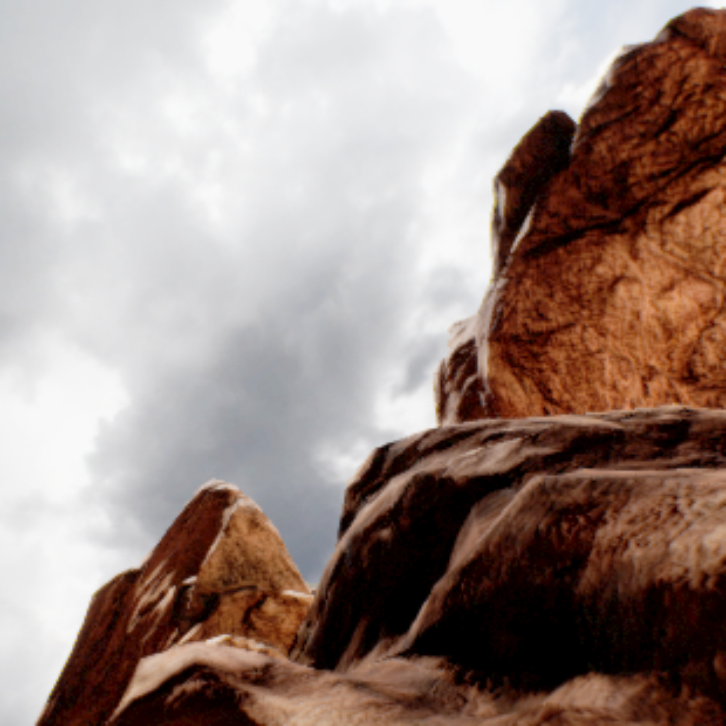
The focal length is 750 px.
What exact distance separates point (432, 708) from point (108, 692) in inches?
816

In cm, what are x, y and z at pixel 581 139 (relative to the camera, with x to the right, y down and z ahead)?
(843, -848, 3154)

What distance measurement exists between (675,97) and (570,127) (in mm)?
7297

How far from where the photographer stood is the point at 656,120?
1161 inches

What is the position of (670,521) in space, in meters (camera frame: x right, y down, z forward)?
(2.08, 1.12, 5.17)

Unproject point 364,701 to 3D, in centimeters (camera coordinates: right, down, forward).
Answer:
(-1, 259, 542)

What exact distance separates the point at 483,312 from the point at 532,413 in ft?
19.2

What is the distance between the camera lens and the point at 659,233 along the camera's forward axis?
2812cm

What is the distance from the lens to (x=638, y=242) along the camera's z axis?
28548mm

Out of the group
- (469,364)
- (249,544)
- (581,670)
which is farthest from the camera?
(469,364)

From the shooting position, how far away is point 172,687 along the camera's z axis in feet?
19.0

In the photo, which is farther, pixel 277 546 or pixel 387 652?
pixel 277 546

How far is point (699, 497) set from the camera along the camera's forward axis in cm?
527

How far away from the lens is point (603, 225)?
30.0 m

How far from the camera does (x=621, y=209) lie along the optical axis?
29.8 meters

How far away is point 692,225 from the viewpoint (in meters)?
27.4

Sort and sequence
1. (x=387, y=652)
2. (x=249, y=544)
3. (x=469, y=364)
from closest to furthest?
(x=387, y=652)
(x=249, y=544)
(x=469, y=364)

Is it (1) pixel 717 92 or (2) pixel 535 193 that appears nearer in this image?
(1) pixel 717 92

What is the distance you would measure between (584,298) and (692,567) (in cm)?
2534

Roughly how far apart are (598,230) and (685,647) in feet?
89.5

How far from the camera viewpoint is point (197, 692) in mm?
5623

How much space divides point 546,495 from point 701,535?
1.66 metres

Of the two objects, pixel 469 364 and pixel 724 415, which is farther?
pixel 469 364
